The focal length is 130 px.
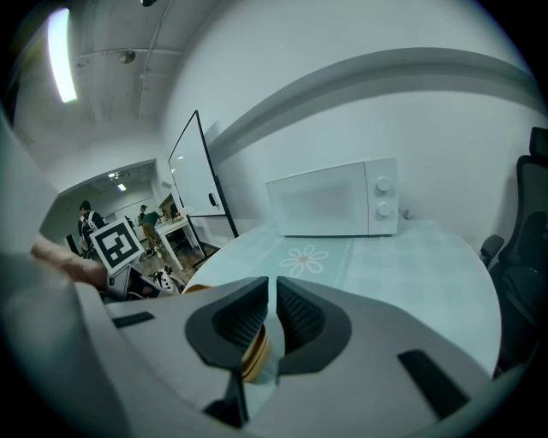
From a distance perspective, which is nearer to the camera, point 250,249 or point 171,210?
point 250,249

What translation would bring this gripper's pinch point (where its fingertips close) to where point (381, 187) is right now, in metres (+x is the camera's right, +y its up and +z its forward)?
(0.315, 0.134, 0.196)

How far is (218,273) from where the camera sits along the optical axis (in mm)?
446

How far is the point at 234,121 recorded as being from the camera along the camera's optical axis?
77.7 cm

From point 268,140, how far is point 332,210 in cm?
72.5

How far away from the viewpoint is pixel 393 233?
354mm

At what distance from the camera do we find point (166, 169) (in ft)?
6.911

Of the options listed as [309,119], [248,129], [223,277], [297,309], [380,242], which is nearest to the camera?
[297,309]

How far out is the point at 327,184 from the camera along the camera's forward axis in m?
0.391

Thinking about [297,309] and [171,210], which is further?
[171,210]

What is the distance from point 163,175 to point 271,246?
2.883 metres

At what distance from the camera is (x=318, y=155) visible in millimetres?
707

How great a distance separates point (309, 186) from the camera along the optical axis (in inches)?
16.70

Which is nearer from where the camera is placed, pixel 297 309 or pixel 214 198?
pixel 297 309

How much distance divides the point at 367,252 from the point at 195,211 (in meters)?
1.665

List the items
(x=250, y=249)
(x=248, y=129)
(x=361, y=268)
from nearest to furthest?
(x=361, y=268), (x=250, y=249), (x=248, y=129)

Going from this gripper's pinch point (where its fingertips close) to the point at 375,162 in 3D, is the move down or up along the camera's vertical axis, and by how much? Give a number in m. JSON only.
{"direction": "up", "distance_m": 0.204}

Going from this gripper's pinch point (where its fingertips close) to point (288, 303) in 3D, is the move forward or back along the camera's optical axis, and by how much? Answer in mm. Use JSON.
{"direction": "back", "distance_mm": 21}

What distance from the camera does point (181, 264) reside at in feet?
6.939

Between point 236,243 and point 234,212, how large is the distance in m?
0.851

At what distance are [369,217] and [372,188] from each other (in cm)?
9.5

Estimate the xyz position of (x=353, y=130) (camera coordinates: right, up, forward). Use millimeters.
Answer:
(418, 452, 543)

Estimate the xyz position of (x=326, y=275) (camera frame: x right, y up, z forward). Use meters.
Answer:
(0.140, -0.159, 0.310)

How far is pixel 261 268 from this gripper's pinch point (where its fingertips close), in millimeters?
338

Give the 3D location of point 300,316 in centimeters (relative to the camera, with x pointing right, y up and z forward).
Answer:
(1.7, -6.7, 7.2)

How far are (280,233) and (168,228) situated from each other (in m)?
2.222

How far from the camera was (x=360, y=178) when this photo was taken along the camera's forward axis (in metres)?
0.332
